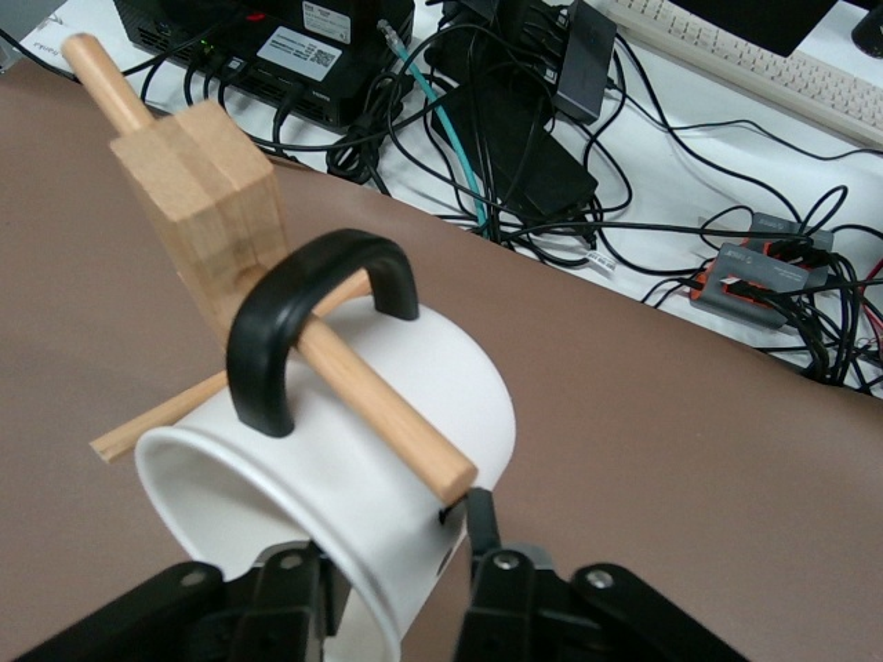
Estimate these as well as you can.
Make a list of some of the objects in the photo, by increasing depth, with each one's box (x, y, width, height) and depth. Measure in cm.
- black cable: [272, 83, 36, 80]; 52.7 cm
- black cable: [182, 50, 24, 56]; 52.9 cm
- black cable: [326, 72, 88, 124]; 53.0 cm
- teal ethernet cable: [377, 19, 110, 217]; 54.6 cm
- black power adapter: [442, 76, 155, 150]; 54.8 cm
- white keyboard: [607, 0, 276, 149]; 69.8 cm

